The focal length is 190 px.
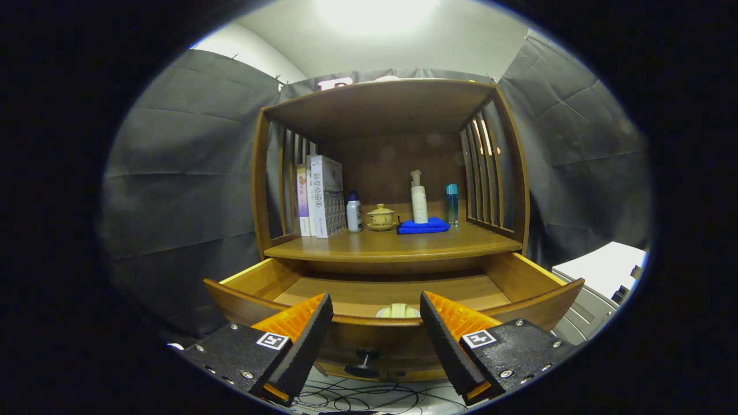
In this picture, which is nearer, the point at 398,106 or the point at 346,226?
the point at 398,106

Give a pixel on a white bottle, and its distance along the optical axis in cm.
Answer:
[354, 212], 55.8 cm

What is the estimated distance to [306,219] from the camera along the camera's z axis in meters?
0.531

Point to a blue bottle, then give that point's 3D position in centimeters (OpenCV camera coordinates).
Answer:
[452,203], at (24.5, -4.3, 55.2)

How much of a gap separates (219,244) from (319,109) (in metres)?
0.834

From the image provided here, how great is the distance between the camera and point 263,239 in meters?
0.368

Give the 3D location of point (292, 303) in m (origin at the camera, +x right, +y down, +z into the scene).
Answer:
(-0.169, 0.210, 0.325)

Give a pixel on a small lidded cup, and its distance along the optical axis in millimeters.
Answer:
(381, 218), 556 millimeters

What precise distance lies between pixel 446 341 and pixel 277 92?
1.616 meters

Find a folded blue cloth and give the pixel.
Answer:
(424, 226)

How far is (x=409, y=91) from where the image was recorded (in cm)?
32.8

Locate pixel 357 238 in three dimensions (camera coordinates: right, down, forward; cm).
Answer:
(-4.0, 6.9, 47.2)

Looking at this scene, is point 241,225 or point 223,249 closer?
point 223,249

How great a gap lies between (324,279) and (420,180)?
45.0cm

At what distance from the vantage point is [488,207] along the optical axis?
1.491 feet

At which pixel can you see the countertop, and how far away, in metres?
[392, 245], 0.391 metres

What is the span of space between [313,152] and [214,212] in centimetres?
60.9

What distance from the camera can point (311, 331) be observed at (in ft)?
0.280

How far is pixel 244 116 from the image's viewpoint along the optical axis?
2.617ft

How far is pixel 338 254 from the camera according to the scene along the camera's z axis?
341 millimetres

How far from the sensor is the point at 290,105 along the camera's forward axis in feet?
1.118

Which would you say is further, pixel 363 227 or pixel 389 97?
pixel 363 227

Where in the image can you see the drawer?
(519,308)
